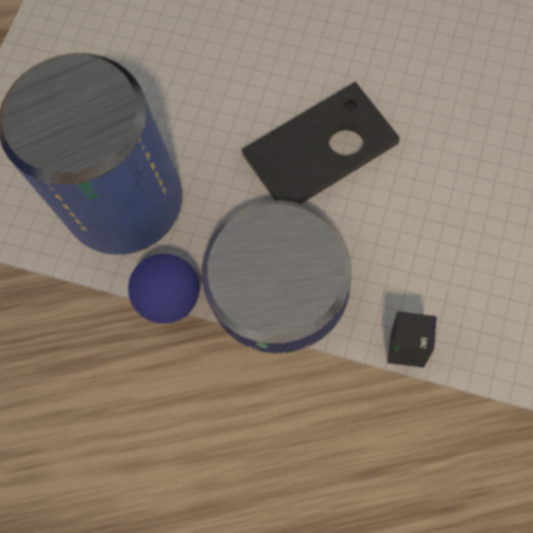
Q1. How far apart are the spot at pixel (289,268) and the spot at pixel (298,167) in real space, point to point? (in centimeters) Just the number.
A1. 7.9

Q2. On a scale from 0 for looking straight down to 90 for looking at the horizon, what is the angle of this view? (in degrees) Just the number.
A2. 19

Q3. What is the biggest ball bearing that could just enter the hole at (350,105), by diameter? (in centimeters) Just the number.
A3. 0.8

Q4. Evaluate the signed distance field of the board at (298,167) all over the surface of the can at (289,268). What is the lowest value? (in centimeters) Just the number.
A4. 0.4

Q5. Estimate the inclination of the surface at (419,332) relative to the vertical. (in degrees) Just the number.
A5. 90

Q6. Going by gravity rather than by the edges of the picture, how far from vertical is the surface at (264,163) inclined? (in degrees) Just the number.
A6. 90

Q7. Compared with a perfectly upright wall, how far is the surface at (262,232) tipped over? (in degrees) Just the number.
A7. 90

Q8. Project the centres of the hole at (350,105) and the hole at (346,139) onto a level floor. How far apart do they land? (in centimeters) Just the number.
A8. 2.4

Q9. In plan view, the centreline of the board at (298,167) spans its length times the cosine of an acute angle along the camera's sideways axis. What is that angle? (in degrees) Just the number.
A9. 33

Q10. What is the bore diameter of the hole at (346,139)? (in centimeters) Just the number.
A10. 2.2

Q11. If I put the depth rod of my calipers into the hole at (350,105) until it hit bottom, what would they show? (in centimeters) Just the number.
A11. 0.4

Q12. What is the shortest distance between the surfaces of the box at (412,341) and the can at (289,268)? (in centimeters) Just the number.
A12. 3.0

